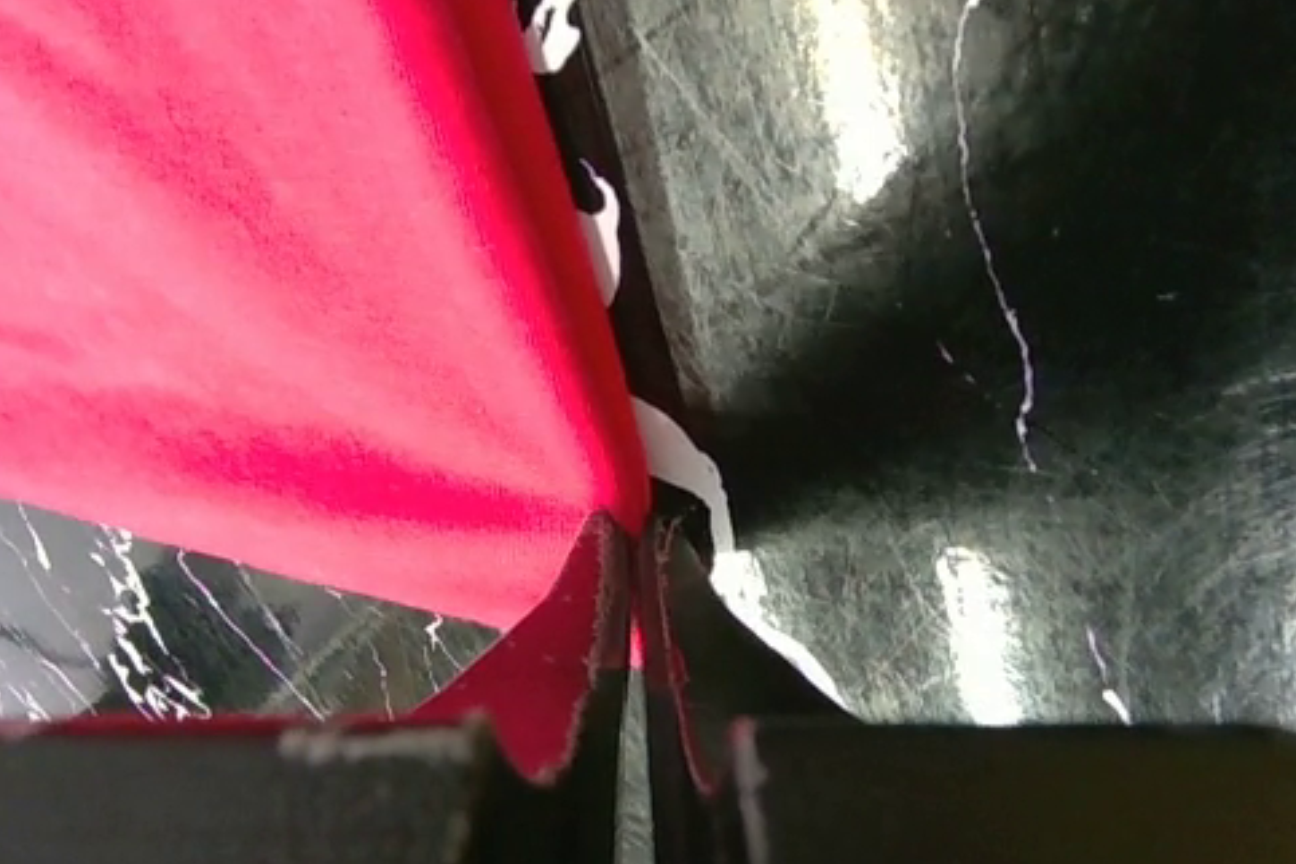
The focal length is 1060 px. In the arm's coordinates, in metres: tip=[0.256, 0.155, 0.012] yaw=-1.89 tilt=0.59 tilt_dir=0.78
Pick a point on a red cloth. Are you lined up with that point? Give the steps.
Red cloth: at (181, 242)
Going straight down, the gripper lands at: (647, 524)
Gap right in the image ≈ -0.072 m
Gap up in the image ≈ 0.033 m
Image right, in the arm's axes = (cos(yaw), sin(yaw)) = (cos(-1.89), sin(-1.89)) = (-0.314, -0.949)
Image up, in the arm's axes = (-sin(yaw), cos(yaw)) = (0.949, -0.314)
Move = gap right × image right + gap up × image up = -0.072 × (-0.314, -0.949) + 0.033 × (0.949, -0.314) = (0.054, 0.058) m
Goal = tip + move = (0.256, 0.155) + (0.054, 0.058) = (0.310, 0.213) m
Length of the move = √(0.054² + 0.058²) = 0.079 m
Lined up (within 0.02 m)? 0.079 ≥ 0.02, so no
